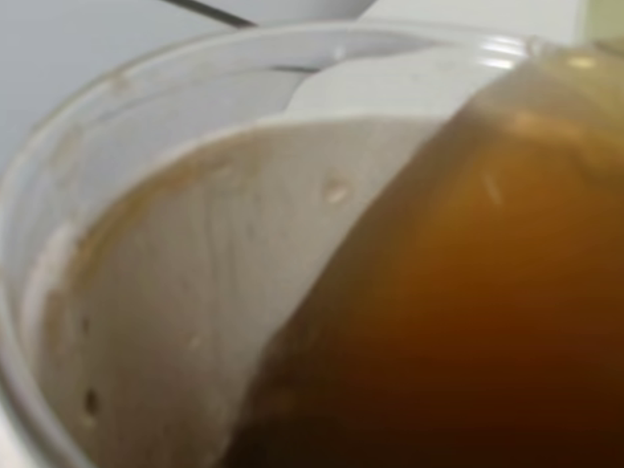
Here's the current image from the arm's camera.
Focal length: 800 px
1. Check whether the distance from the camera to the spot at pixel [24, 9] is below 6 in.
Nope
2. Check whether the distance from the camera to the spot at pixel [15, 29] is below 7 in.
Nope
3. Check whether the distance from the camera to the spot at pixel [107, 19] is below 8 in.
Nope
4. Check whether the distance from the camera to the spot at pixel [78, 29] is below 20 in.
Yep
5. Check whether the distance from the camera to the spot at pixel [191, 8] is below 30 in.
Yep
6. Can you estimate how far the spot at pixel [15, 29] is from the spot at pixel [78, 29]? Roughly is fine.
2 cm
